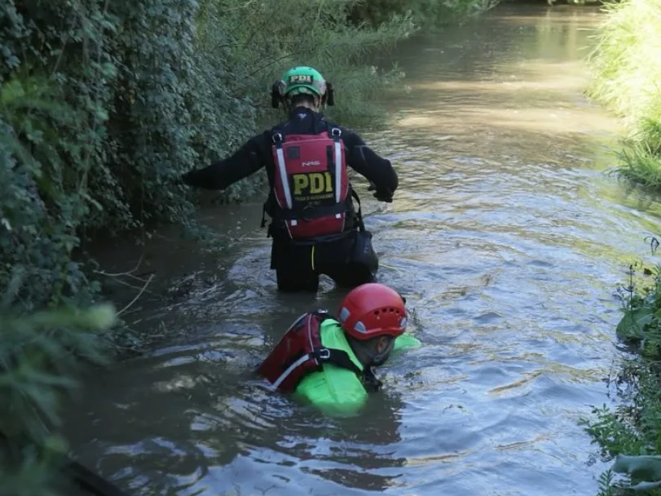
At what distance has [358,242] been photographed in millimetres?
6763

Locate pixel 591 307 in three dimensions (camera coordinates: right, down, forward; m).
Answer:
(1.91, 0.44, 7.03)

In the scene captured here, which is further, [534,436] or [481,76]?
[481,76]

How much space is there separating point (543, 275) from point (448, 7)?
20622 mm

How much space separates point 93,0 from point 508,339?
134 inches

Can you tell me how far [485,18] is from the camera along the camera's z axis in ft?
102

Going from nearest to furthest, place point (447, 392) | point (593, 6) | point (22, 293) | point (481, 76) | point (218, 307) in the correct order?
point (22, 293) → point (447, 392) → point (218, 307) → point (481, 76) → point (593, 6)

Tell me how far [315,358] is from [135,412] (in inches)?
39.7

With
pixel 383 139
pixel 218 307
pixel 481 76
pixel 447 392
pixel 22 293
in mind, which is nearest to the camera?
pixel 22 293

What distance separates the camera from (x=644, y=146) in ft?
37.4

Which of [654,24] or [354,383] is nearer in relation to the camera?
[354,383]

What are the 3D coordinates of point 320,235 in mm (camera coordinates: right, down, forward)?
(-67, -87, 6659)

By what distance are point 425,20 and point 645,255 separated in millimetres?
17684

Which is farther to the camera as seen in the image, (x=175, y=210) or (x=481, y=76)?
(x=481, y=76)

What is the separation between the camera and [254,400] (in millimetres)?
5441

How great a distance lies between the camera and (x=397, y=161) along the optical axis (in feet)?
37.6

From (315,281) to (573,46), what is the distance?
18.6 metres

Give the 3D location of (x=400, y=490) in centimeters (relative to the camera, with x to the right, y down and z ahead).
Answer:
(33, 115, 459)

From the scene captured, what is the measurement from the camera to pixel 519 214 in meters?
9.39

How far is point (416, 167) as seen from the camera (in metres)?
11.2

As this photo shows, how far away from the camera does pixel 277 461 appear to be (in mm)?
4801

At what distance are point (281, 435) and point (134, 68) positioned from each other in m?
2.65

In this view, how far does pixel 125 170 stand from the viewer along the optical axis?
23.3 feet
